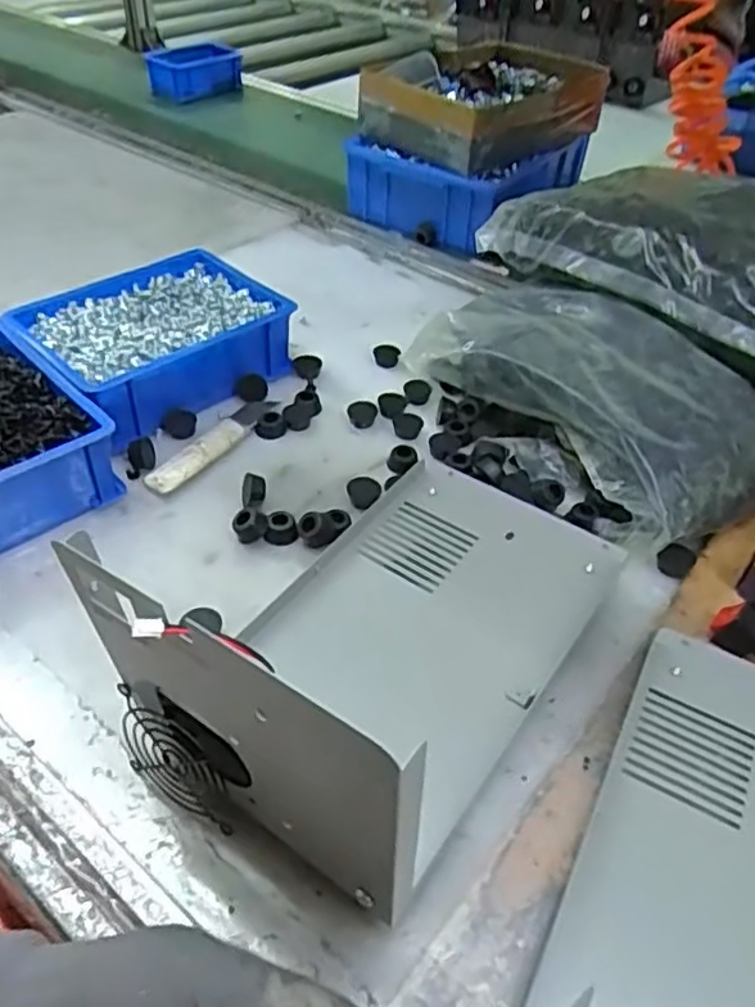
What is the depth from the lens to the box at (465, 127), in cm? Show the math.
Opposite edges: (357, 122), (608, 83)
True span across the line of sight ~ 29.5 cm
Apparent span = sqrt((608 - 357)**2 + (122 - 83)**2) = 254 px
Focal length ~ 740 px
Distance = focal length * true span / apparent span = 740 * 29.5 / 254 = 85.9 cm
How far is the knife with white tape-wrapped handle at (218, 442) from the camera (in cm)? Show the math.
Opposite edges: (151, 490), (273, 401)
True span across the line of sight ~ 11.7 cm
Apparent span = sqrt((273 - 151)**2 + (490 - 401)**2) = 151 px
Distance = focal length * true span / apparent span = 740 * 11.7 / 151 = 57.3 cm
